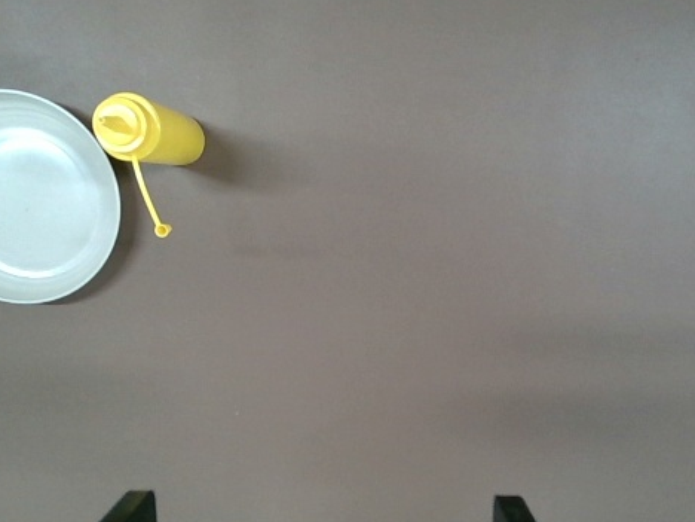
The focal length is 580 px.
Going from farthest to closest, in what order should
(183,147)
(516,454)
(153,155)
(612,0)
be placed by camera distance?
(516,454) > (612,0) > (183,147) > (153,155)

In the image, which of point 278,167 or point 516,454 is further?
point 516,454

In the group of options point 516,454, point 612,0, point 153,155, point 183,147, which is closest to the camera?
point 153,155

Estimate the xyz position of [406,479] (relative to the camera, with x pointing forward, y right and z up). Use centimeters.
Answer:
(60.9, 6.4, -23.8)

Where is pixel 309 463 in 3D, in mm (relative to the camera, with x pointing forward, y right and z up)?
(609, -41, -218)

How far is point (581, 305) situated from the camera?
1.899 ft

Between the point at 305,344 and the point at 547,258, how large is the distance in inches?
10.26

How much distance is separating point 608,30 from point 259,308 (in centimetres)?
42.8

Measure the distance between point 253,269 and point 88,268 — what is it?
0.520 feet

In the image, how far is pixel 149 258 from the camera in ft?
1.90

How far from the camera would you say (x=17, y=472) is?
0.62 metres

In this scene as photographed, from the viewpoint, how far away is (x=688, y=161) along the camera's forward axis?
21.90 inches

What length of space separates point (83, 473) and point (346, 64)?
507 mm

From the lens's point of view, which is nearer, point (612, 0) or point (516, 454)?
point (612, 0)

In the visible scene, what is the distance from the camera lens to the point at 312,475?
611mm

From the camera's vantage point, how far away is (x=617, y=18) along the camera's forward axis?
21.26 inches

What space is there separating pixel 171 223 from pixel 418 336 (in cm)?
27.1

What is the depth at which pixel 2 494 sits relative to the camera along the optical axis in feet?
2.04

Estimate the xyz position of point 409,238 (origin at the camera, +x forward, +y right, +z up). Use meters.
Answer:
(0.572, 0.061, 0.022)

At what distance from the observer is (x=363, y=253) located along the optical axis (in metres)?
0.57

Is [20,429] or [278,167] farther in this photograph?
[20,429]

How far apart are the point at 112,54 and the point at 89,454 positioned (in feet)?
1.34

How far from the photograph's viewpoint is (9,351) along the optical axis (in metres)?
0.60
